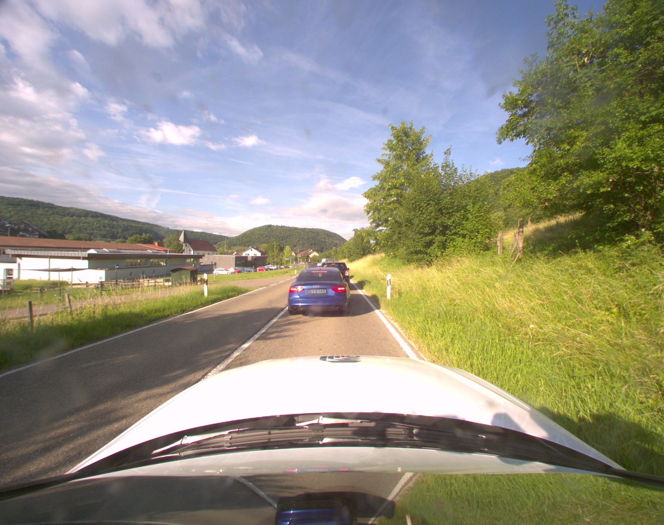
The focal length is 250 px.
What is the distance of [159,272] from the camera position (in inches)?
2187

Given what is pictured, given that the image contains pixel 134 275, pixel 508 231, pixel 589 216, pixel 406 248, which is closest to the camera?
pixel 589 216

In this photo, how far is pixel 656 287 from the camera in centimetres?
405

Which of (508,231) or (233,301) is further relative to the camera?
(508,231)

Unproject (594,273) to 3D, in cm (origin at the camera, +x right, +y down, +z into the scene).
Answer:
(592, 29, 571)

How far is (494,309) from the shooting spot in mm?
5604

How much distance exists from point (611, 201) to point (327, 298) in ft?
25.5

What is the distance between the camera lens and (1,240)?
47546 millimetres

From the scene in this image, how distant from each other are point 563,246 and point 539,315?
5.41m

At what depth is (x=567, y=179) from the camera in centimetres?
555

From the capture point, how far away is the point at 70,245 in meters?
56.6

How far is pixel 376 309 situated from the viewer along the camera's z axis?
26.4 ft

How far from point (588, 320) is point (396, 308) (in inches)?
161

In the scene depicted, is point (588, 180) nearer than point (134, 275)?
Yes

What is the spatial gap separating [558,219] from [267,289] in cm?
1789

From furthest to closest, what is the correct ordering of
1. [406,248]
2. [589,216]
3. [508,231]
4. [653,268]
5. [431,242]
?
1. [508,231]
2. [406,248]
3. [431,242]
4. [589,216]
5. [653,268]

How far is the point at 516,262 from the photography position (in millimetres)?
9070

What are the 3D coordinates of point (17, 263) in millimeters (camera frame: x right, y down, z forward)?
(-58558, 476, 45623)

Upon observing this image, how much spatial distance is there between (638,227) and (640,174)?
114cm

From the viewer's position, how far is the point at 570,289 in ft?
17.2

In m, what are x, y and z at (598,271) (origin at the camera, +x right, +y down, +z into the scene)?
(5.89, 0.23, 5.58)

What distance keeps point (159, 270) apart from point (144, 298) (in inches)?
2232
